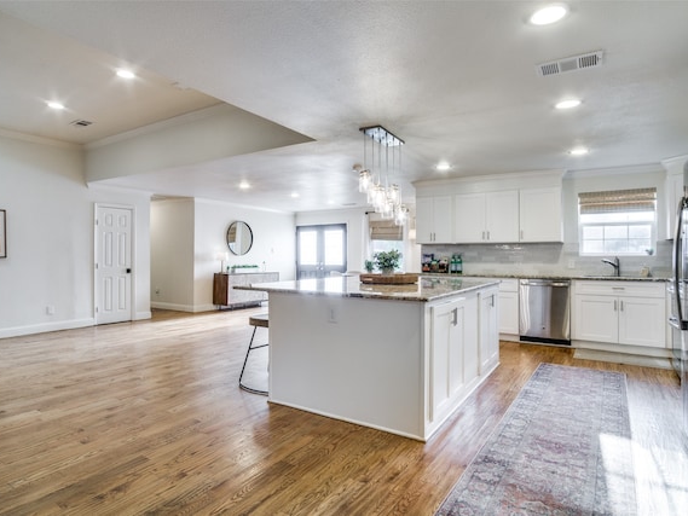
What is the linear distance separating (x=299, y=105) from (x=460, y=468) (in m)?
2.73

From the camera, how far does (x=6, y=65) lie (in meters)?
3.62

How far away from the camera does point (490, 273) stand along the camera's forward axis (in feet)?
20.4

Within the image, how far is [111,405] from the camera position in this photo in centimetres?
324

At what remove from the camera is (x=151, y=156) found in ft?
18.1

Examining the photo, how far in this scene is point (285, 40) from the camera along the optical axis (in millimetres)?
2265

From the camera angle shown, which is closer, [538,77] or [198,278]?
[538,77]

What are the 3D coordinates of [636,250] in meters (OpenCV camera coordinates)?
(3.91, -0.10, 5.61)

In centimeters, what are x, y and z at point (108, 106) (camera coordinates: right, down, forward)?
(-274, -176, 466)

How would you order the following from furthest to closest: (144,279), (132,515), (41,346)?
(144,279) > (41,346) > (132,515)

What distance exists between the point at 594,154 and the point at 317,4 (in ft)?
13.6

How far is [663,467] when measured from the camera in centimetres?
246

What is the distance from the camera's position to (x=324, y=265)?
34.5 ft

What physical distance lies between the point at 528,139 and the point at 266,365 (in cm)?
360

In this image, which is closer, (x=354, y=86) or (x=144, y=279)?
(x=354, y=86)

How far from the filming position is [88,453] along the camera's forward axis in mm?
2483

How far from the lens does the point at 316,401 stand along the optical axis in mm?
3150

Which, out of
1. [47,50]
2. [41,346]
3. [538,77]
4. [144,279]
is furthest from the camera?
[144,279]

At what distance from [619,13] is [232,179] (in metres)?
5.08

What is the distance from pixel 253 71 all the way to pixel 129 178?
4.38m

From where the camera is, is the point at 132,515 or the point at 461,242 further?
the point at 461,242

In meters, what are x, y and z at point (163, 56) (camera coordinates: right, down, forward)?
(-1.08, -1.21, 2.42)

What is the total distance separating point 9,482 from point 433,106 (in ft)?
12.0
